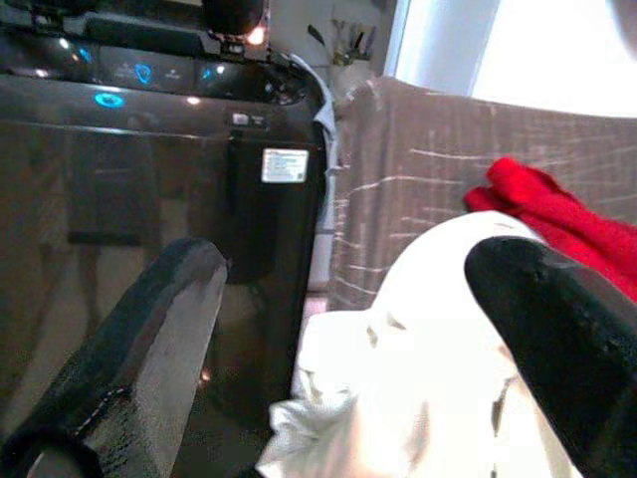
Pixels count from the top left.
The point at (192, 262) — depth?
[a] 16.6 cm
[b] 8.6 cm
b
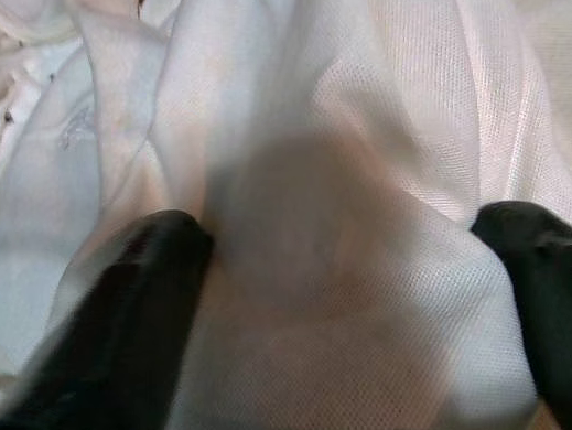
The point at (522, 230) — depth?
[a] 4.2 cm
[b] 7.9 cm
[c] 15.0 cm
b
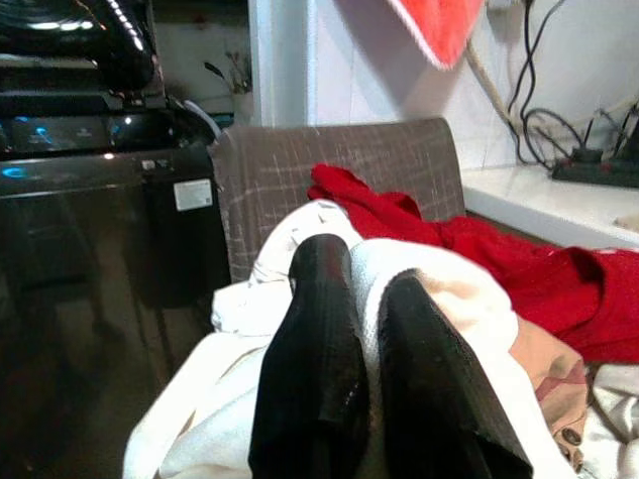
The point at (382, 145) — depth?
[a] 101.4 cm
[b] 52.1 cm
b
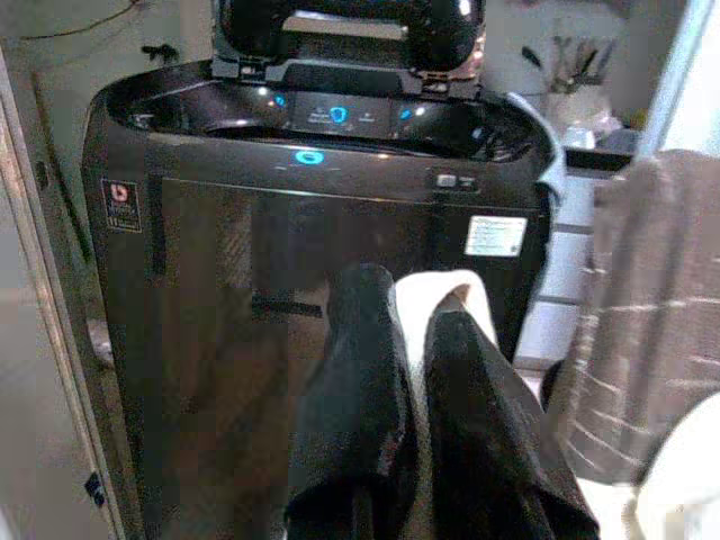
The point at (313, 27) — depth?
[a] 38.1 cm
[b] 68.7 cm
b
